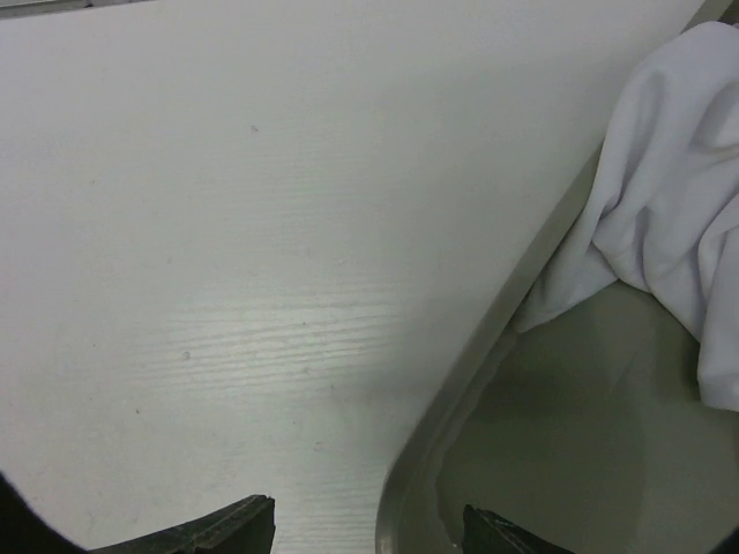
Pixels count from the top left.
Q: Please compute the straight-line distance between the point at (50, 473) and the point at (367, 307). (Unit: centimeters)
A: 18.5
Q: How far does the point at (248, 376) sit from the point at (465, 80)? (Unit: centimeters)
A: 18.3
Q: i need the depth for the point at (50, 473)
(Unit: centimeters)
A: 23.1
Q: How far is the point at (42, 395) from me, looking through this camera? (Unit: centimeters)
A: 23.1
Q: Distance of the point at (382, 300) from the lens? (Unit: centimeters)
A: 22.5
